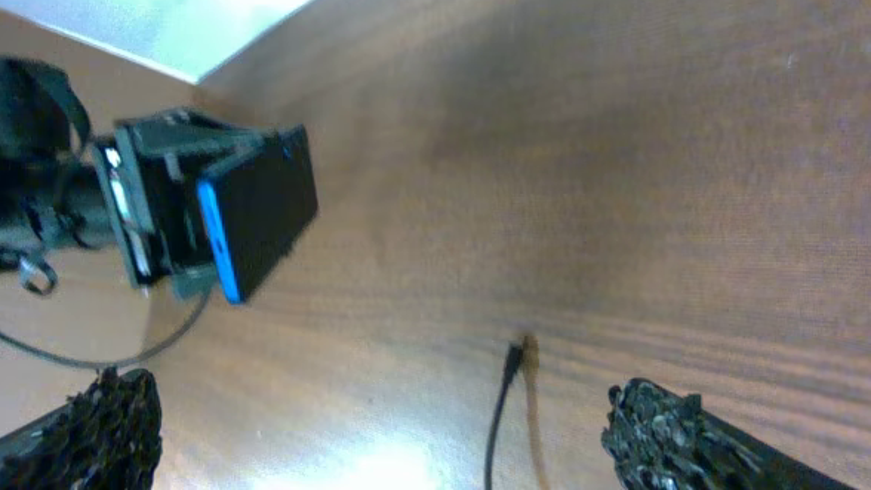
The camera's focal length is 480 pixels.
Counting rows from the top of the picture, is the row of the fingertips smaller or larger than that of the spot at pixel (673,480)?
The row number is smaller for the fingertips.
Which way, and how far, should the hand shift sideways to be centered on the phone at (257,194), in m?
About 0.081 m to the left, I think.
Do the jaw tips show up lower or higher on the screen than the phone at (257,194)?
The jaw tips are lower in the photo.
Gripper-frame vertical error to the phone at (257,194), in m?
You'd move 0.031 m down.
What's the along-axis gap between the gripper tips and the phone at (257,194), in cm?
19.0 cm forward.
